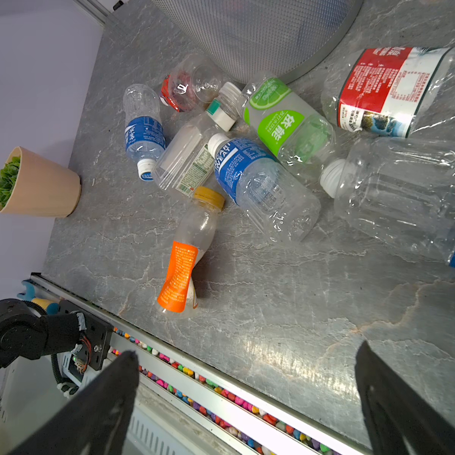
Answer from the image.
the white-capped blue bottle at x=142, y=133 forward separation from fingertips along the gripper's axis - 36.3 cm
sideways and up-down TCP shift to the white-capped blue bottle at x=142, y=133 - left 16.2 cm and up 1.8 cm
